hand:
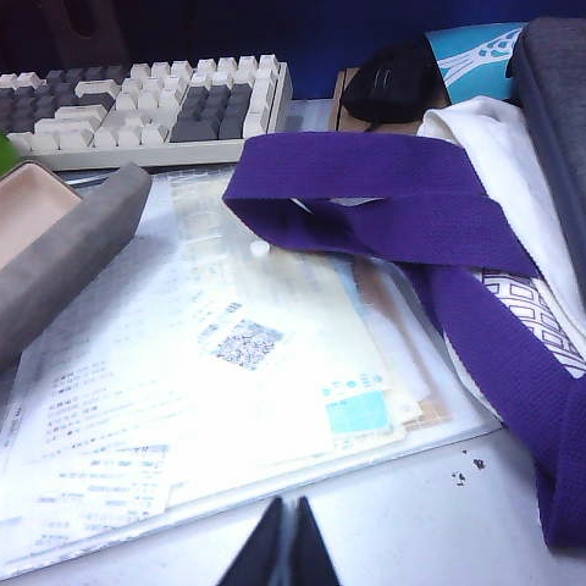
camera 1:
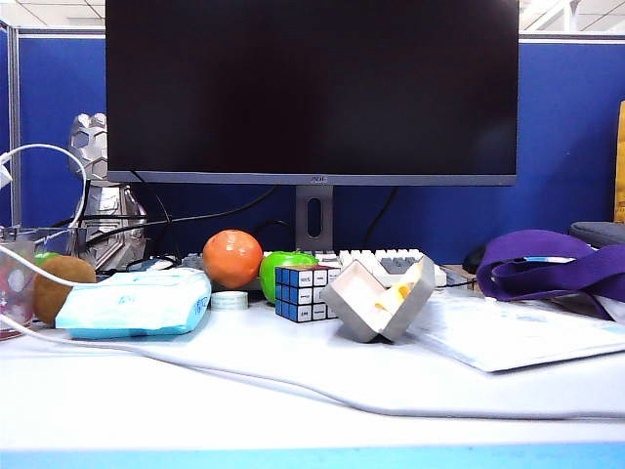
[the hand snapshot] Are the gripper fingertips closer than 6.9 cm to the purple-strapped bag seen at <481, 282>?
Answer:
no
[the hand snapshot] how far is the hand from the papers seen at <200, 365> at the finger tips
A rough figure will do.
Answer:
19 cm
